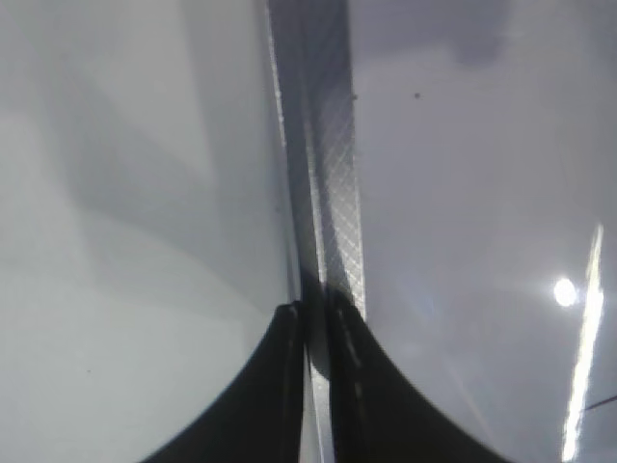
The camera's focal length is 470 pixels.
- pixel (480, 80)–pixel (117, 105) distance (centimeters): 10.5
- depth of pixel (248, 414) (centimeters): 7.2
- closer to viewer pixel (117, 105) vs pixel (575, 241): pixel (117, 105)
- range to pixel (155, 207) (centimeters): 15.2
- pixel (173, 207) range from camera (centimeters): 15.3
